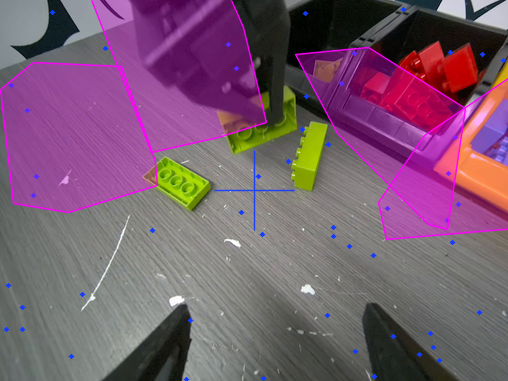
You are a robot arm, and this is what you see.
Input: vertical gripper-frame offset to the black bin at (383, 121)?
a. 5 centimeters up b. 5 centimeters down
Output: a.
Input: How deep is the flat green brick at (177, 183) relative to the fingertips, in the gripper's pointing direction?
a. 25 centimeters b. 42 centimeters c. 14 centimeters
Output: c.
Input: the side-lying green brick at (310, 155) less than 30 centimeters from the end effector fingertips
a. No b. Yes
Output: b.
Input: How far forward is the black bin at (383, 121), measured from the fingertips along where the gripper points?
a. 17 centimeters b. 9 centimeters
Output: a.
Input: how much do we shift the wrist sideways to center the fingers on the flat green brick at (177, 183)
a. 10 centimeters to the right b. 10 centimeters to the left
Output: b.
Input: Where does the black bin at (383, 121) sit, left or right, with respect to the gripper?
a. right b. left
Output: a.
